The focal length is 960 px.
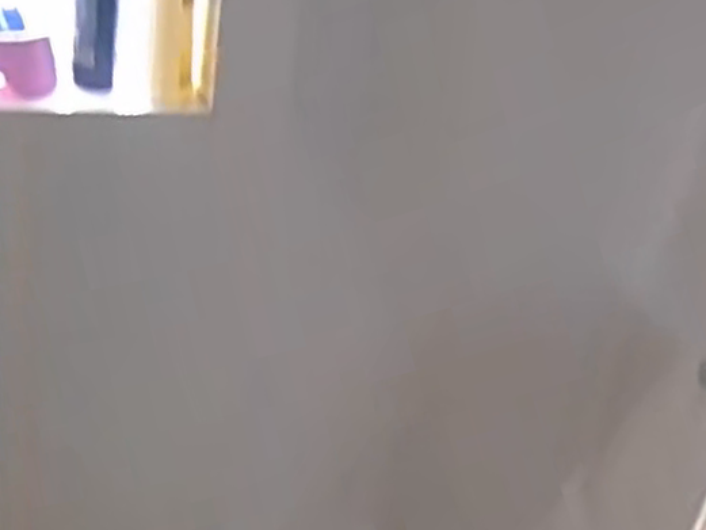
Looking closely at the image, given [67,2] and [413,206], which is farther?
[67,2]

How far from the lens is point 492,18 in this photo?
2.245ft

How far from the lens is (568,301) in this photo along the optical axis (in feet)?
2.194

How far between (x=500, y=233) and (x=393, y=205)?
7.8cm

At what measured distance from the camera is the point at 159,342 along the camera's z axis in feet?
2.447

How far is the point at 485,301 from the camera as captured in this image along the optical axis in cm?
68.7

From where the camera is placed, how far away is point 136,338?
75.0 centimetres

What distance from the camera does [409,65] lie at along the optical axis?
2.312 ft

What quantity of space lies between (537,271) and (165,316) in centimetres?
28.9

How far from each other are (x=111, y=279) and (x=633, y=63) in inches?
16.42

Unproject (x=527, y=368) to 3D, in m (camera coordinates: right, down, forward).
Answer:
(0.118, 0.071, 0.673)

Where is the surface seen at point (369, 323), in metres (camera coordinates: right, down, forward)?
(0.011, 0.043, 0.702)

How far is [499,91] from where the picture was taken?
688mm

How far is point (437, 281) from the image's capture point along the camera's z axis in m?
0.698

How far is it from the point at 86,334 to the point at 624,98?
428 mm

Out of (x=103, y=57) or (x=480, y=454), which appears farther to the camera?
(x=103, y=57)

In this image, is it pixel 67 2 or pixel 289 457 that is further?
pixel 67 2

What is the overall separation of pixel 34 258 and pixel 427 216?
1.036ft

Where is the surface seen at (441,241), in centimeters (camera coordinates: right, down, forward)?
(6.2, -1.6, 70.0)

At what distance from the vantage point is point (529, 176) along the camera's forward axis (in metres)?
0.683

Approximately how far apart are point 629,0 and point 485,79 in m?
0.102
